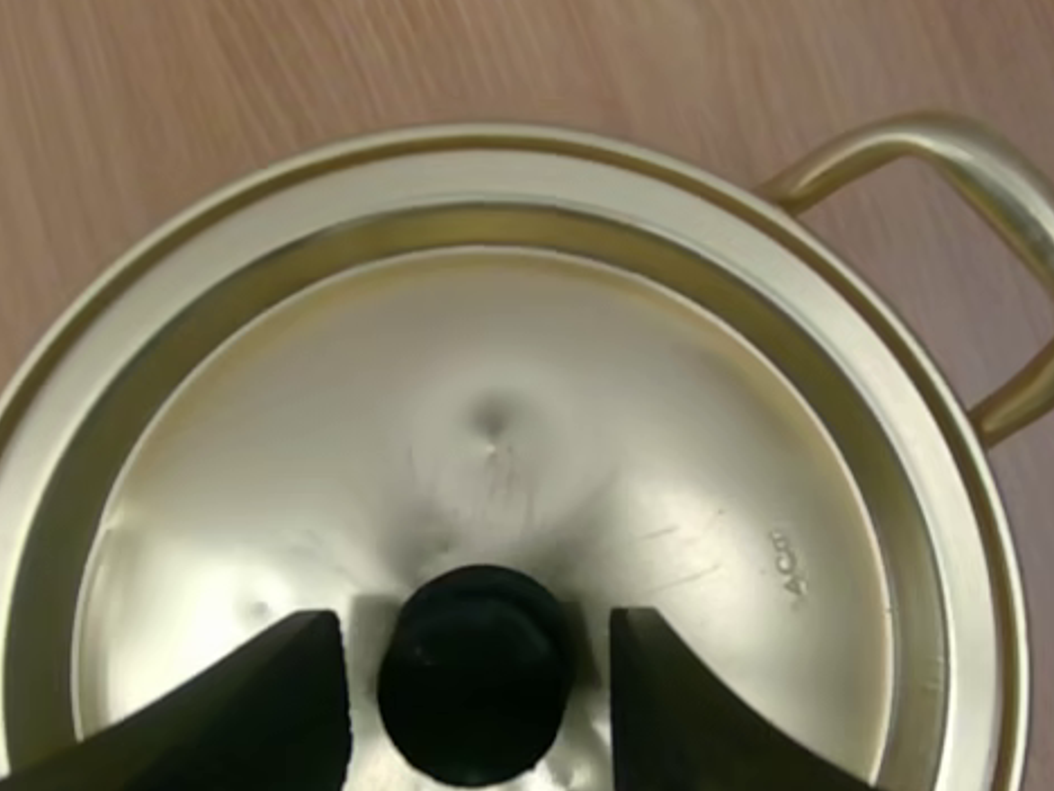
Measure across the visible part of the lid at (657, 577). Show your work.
Actual size ~ 16.9 cm
Edges: (6, 396), (1023, 680)
Size in the image = sqrt((1023 - 6)**2 + (680 - 396)**2) = 1056 px
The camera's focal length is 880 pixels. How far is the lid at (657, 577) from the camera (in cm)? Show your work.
Distance from the camera = focal length * actual size / size in the image = 880 * 16.9 / 1056 = 14.1 cm
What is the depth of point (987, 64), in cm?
21.9
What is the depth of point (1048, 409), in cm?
21.5
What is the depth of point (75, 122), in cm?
20.9
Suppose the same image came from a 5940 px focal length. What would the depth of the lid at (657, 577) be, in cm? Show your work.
Distance from the camera = focal length * actual size / size in the image = 5940 * 16.9 / 1056 = 95.1 cm
